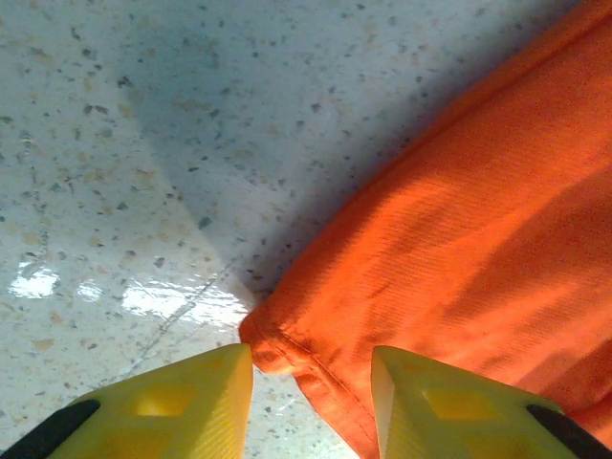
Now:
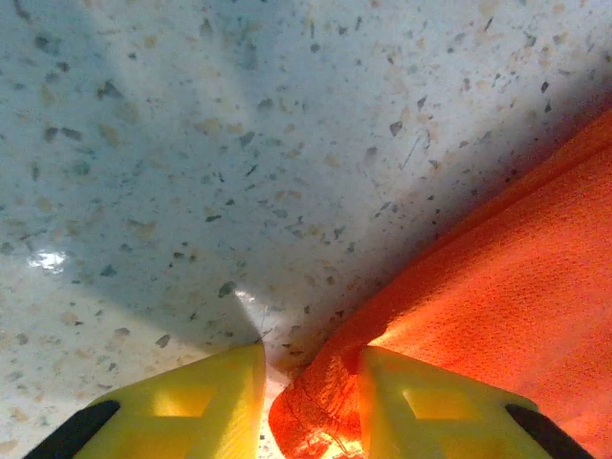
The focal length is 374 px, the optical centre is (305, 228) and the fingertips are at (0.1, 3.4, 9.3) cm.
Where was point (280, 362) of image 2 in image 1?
[246, 283]
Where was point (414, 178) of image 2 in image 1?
[333, 143]
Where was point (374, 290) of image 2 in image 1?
[312, 228]
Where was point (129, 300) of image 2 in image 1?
[136, 229]
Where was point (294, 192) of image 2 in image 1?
[248, 152]
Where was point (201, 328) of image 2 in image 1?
[186, 253]
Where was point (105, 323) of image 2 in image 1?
[119, 246]
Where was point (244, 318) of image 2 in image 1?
[217, 247]
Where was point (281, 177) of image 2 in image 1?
[238, 140]
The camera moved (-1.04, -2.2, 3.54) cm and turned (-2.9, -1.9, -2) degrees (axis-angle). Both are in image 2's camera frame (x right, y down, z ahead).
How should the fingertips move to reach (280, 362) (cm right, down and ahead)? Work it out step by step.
Same point in image 1: (246, 283)
Lens distortion: small
With the camera's turn undone = (246, 283) rotated by (2.9, 1.9, 2) degrees = (257, 262)
Parallax in y = 262 - 362 = -100 px
Pixels from centre = 262 - 228 = 34 px
Depth = (focal length * move down - pixels from centre * move ahead) / parallax = (374 * (-2.2) - 34 * 3.54) / (-100) = (-822.8 - 120.36) / (-100) = -943.16 / (-100) = 9.4 cm
Right of the camera = (x - centre x) * depth / focal length = (280 - 305) * 9.4 / 374 = -0.6 cm
Down from the camera = (y - centre y) * depth / focal length = (362 - 228) * 9.4 / 374 = 3.4 cm
Offset = (right, down, depth) - fingertips = (-0.6, 3.4, 9.4) - (0.1, 3.4, 9.3) = (-0.7, 0.0, 0.1) cm
If I closed now, would that point be between the fingertips? yes
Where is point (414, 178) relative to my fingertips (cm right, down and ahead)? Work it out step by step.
Same point in image 1: (333, 143)
Lens distortion: small
With the camera's turn undone = (333, 143) rotated by (2.9, 1.9, 2) degrees = (349, 124)
Parallax in x = 349 - 414 = -65 px
Pixels from centre = 349 - 305 = 44 px
Depth = (focal length * move right - pixels from centre * move ahead) / parallax = (374 * (-1.04) - 44 * 3.54) / (-65) = (-388.96 - 155.76) / (-65) = -544.72 / (-65) = 8.4 cm
Right of the camera = (x - centre x) * depth / focal length = (414 - 305) * 8.4 / 374 = 2.4 cm
Down from the camera = (y - centre y) * depth / focal length = (178 - 228) * 8.4 / 374 = -1.1 cm
Offset = (right, down, depth) - fingertips = (2.4, -1.1, 8.4) - (0.1, 3.4, 9.3) = (2.3, -4.5, -0.9) cm
If I closed now, would that point be between the fingertips? no
